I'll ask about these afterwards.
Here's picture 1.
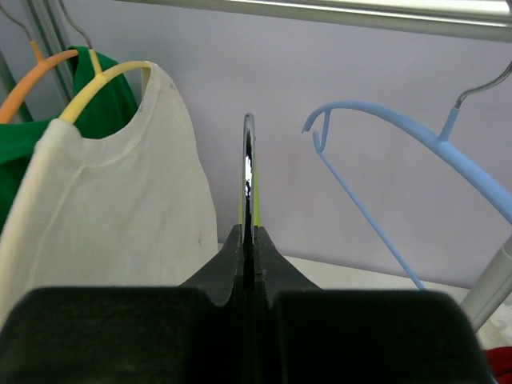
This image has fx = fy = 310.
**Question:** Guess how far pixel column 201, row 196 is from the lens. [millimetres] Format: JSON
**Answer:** {"result_mm": 535}

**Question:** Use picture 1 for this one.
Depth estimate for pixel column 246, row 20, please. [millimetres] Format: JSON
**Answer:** {"result_mm": 415}

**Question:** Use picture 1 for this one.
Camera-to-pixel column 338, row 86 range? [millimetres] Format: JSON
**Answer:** {"result_mm": 442}

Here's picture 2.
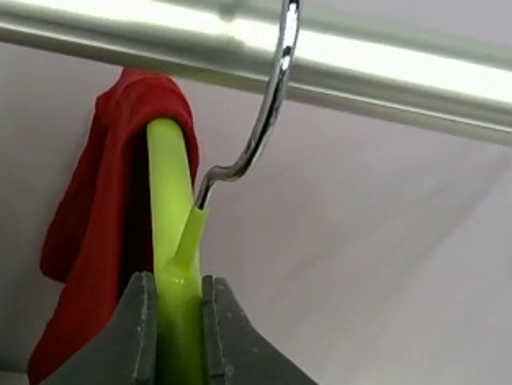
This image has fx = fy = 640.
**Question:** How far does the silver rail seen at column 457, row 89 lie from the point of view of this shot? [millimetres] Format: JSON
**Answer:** {"result_mm": 136}

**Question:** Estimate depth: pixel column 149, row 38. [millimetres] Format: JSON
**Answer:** {"result_mm": 131}

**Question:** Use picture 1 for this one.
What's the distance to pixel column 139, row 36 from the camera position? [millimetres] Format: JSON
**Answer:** {"result_mm": 464}

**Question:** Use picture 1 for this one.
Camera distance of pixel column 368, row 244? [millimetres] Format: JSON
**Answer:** {"result_mm": 628}

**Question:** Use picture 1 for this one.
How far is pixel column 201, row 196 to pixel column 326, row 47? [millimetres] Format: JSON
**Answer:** {"result_mm": 299}

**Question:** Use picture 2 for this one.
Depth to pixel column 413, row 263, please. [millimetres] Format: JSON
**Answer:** {"result_mm": 511}

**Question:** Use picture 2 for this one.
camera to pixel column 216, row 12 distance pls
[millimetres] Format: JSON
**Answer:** {"result_mm": 131}

